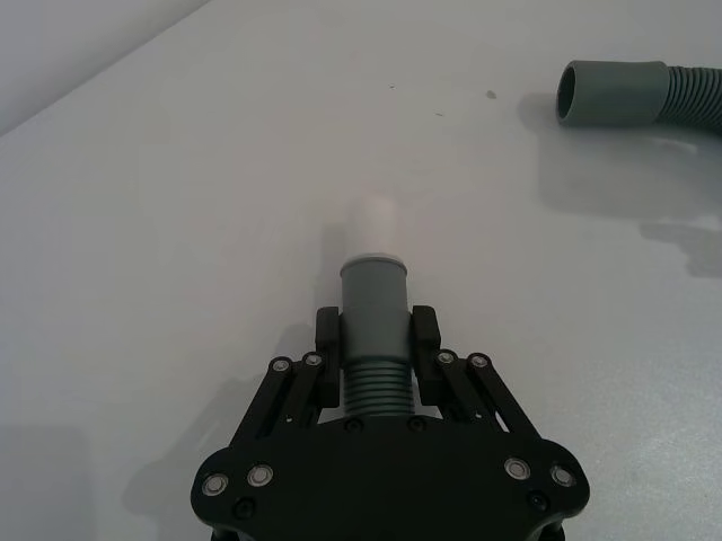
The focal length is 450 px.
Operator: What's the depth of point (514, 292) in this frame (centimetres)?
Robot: 17.7
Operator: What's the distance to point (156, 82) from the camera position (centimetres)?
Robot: 23.5
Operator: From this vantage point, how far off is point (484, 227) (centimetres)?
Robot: 19.2
